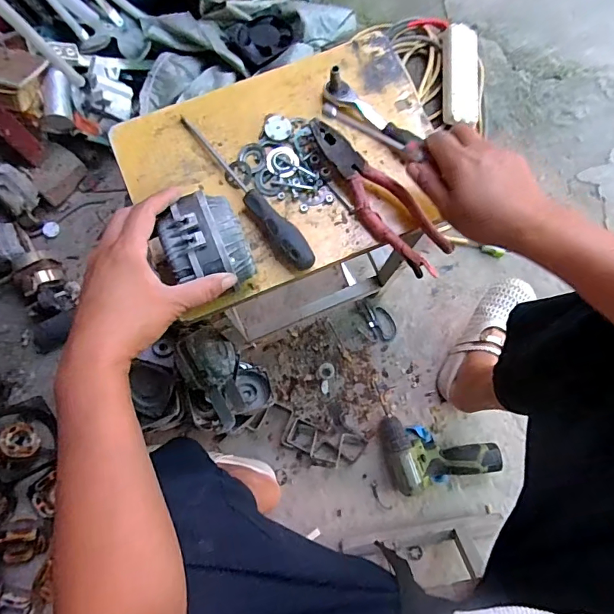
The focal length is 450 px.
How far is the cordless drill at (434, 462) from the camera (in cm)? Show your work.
Edge pixels: (383, 453), (501, 453)
Real span ≈ 21.9 cm
Span in pixels = 501 − 383 = 118 px
Depth = focal length × real span ÷ span in pixels = 450 × 21.9 ÷ 118 = 83.5 cm
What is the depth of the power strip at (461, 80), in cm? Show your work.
Edge pixels: (461, 23), (461, 122)
Real span ≈ 21.9 cm
Span in pixels = 122 − 23 = 99 px
Depth = focal length × real span ÷ span in pixels = 450 × 21.9 ÷ 99 = 99.5 cm
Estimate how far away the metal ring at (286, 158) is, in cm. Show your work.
Edge pixels: (266, 162), (299, 162)
Real span ≈ 3.6 cm
Span in pixels = 299 − 266 = 33 px
Depth = focal length × real span ÷ span in pixels = 450 × 3.6 ÷ 33 = 49.1 cm
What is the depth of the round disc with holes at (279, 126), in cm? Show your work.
Edge pixels: (263, 128), (292, 128)
Real span ≈ 3.2 cm
Span in pixels = 292 − 263 = 29 px
Depth = focal length × real span ÷ span in pixels = 450 × 3.2 ÷ 29 = 49.7 cm
